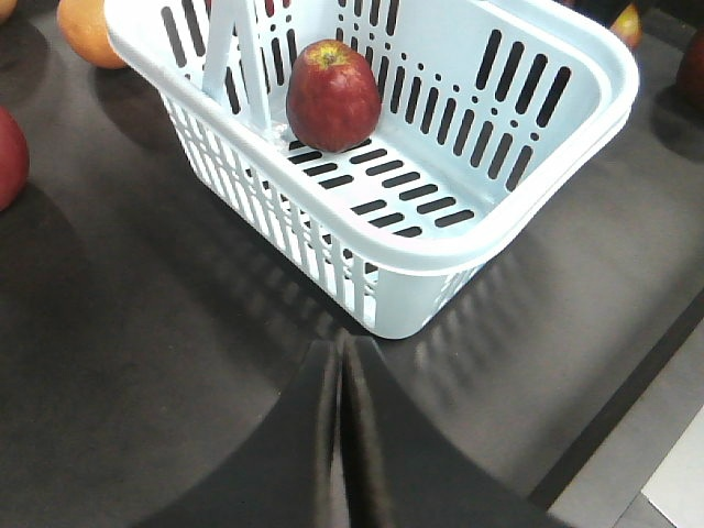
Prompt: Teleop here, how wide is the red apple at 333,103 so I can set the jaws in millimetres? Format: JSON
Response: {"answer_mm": 69}

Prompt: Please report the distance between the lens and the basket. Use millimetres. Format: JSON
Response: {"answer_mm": 366}

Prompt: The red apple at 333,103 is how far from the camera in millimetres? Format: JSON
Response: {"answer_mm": 397}

